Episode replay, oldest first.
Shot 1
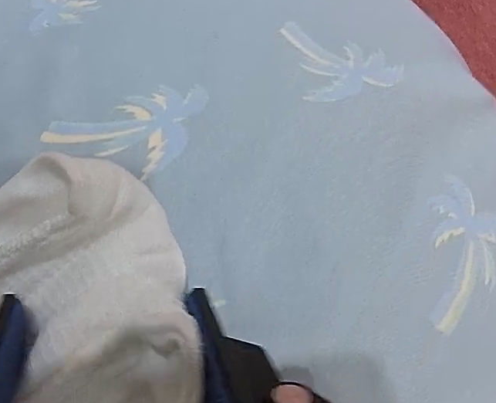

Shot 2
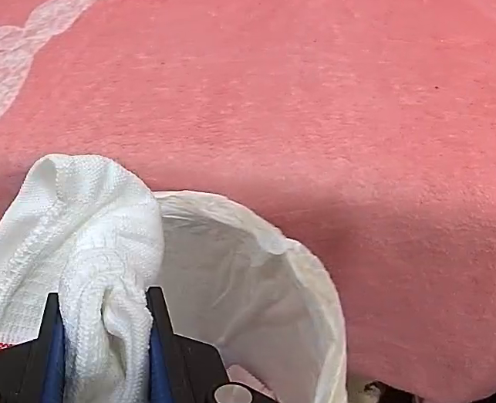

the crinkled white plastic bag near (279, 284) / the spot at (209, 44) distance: 22 cm.
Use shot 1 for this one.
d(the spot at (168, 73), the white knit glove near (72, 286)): 9 cm.
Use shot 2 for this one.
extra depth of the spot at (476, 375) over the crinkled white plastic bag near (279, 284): 5 cm.
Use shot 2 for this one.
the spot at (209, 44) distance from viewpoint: 40 cm.
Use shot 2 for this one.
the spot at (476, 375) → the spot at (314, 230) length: 20 cm.
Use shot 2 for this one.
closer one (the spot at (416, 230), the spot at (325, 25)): The spot at (416, 230).
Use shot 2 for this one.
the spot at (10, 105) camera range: 38 cm.
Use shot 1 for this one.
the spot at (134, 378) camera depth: 10 cm.
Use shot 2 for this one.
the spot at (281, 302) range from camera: 30 cm.
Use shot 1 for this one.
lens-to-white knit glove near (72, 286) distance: 11 cm.
